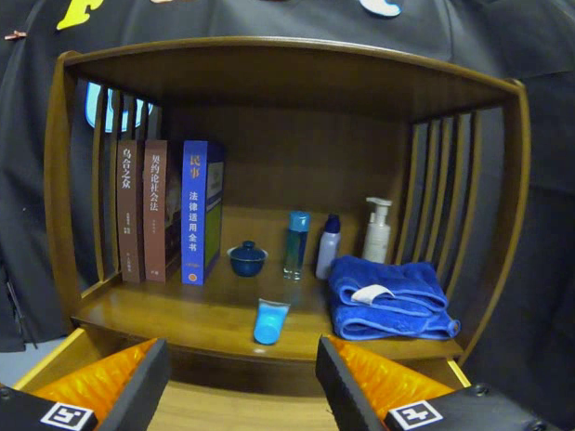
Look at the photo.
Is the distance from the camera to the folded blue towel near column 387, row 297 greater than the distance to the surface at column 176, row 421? yes
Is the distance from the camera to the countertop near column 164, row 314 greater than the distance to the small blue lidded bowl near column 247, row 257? no
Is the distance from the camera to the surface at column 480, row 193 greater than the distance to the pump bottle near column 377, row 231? yes
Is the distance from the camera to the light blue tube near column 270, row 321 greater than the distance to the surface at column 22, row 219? no
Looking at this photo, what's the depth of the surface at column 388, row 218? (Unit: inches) 24.5 inches
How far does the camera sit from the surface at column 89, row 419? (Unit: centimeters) 5.3 centimeters
